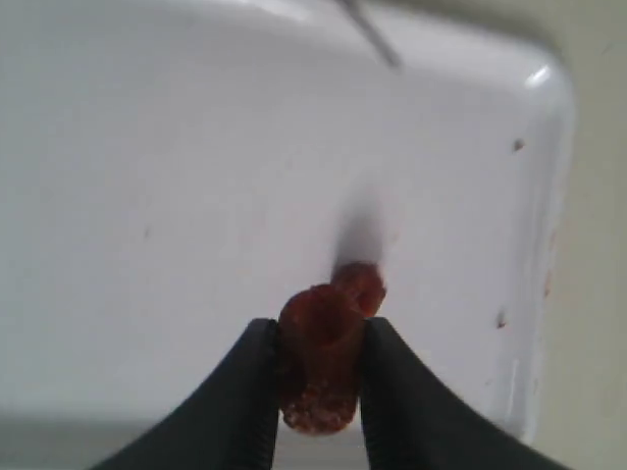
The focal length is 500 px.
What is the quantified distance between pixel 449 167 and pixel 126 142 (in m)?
0.141

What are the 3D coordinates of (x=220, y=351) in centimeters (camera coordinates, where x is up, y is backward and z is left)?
(-4.9, -21.4, 3.9)

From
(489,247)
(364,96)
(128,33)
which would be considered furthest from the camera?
(489,247)

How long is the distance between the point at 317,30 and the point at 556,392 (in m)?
0.213

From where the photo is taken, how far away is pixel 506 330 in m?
0.246

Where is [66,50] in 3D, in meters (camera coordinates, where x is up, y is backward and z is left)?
(0.070, -0.191, 0.094)

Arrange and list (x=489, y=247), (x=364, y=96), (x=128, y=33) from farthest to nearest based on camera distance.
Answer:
(x=489, y=247) → (x=364, y=96) → (x=128, y=33)

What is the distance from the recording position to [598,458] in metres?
0.269

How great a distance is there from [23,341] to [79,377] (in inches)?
0.98

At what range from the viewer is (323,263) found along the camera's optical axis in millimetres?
221

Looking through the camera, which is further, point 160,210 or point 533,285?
point 533,285

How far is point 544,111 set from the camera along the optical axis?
23.9cm

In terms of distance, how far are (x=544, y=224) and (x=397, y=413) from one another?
19.1 cm

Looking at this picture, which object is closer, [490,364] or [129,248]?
[129,248]

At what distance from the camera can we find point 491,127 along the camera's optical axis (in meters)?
0.235

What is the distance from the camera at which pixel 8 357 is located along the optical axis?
0.196 m

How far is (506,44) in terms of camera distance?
0.223m

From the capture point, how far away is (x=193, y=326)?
8.30 inches

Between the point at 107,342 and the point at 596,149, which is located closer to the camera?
the point at 107,342

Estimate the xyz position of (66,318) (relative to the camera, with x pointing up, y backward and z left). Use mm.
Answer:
(-33, -200, 96)

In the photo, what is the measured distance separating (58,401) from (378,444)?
0.155m

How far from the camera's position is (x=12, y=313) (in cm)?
19.6

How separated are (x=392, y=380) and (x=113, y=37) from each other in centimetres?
17.3
